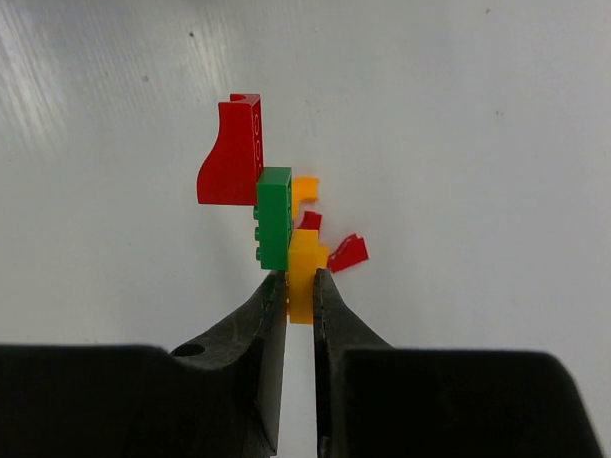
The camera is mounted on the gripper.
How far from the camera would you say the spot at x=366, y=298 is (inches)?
Around 13.0 in.
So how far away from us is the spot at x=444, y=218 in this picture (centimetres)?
I'd estimate 33.6 cm.
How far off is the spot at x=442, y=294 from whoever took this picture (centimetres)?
I'd say 35.1 cm.
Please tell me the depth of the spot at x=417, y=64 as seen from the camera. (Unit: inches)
Looks like 11.9 in.
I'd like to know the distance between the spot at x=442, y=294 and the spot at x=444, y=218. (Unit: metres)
My estimate is 0.070 m.
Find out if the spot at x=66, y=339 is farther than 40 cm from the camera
No
